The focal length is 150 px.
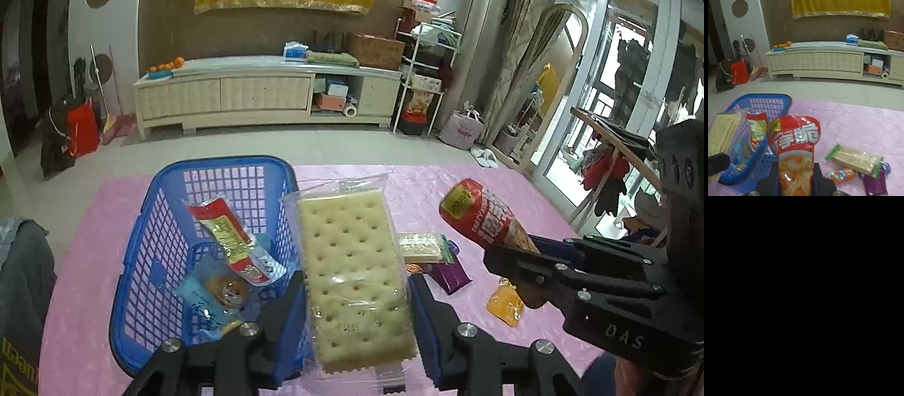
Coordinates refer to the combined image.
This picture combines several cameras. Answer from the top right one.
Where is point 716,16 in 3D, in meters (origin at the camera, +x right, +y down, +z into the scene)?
(-1.859, -1.923, 2.463)

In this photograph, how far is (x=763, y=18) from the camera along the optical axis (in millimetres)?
1704

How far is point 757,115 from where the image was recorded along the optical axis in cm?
39.8

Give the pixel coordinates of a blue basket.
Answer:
[756,174]

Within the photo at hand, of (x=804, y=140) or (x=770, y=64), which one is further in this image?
(x=770, y=64)

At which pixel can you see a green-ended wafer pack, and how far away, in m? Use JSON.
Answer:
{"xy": [855, 159], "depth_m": 0.303}

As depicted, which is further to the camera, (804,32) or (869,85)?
(804,32)

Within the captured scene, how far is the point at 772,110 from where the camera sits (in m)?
0.39

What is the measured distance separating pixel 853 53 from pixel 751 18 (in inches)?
54.27

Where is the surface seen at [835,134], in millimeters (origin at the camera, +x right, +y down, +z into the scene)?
(87, 101, 412)

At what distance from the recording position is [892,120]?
430mm

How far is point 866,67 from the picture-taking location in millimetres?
1488

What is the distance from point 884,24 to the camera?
1.40 m

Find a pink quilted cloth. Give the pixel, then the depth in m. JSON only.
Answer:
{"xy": [879, 133], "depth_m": 0.391}

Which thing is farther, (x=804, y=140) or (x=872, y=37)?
(x=872, y=37)

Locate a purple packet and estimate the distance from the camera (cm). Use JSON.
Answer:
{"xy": [875, 183], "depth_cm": 25.2}

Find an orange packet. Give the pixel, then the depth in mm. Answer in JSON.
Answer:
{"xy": [840, 174], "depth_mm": 277}

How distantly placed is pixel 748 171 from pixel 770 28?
1.96 metres

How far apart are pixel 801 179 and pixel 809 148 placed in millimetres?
27

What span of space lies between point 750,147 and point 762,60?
1910 mm

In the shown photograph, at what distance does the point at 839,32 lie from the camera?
5.331ft

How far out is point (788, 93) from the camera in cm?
149.4
